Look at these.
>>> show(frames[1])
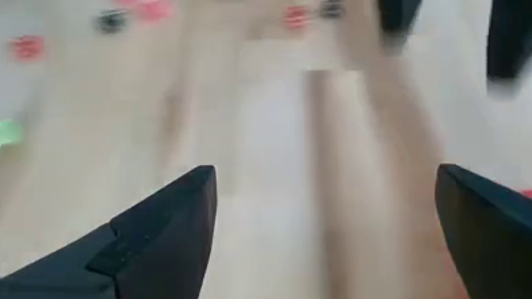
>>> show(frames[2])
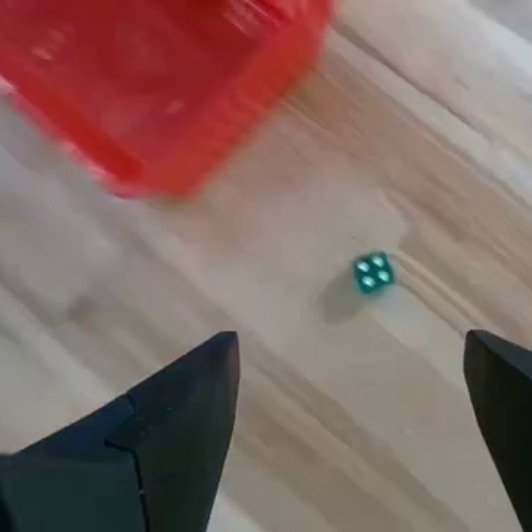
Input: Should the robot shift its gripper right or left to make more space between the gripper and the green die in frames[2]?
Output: left
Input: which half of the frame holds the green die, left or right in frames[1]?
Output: left
